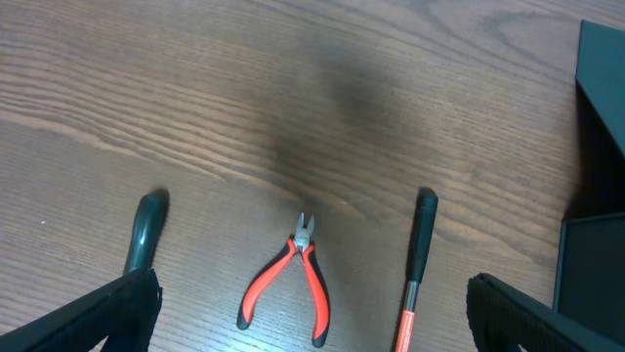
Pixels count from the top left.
> Report fingertip-to-black handle at column 150, row 215 range.
About 22.0 cm straight-line.
> What side-to-side motion aligns the claw with the curved black-and-red handle at column 270, row 272?
3.8 cm left.
> What is the forward (approach-axis) distance from the jaw tips to the curved black-and-red handle at column 270, row 272?
13.5 cm from the fingertips.
